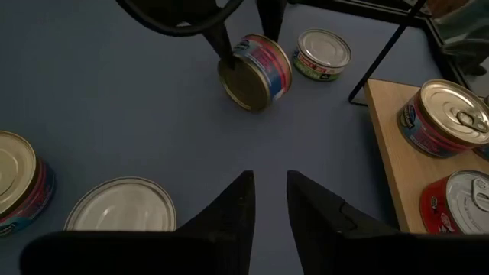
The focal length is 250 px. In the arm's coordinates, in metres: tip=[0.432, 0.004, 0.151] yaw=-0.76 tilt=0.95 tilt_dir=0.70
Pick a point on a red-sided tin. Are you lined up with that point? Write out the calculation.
Red-sided tin: at (454, 202)
Going straight down, the gripper lands at: (232, 247)
Offset right in the image ≈ 0.187 m
Offset up in the image ≈ 0.029 m
Image right, in the arm's axes = (cos(yaw), sin(yaw)) = (cos(-0.76), sin(-0.76)) = (0.725, -0.689)
Image up, in the arm's axes = (-sin(yaw), cos(yaw)) = (0.689, 0.725)
Move = offset right · image right + offset up · image up = 0.187 · (0.725, -0.689) + 0.029 · (0.689, 0.725) = (0.156, -0.108) m
Goal = tip + move = (0.432, 0.004) + (0.156, -0.108) = (0.588, -0.104) m
Length of the move = √(0.156² + (-0.108)²) = 0.190 m
Lined up (within 0.02 m)? 0.190 ≥ 0.02, so no
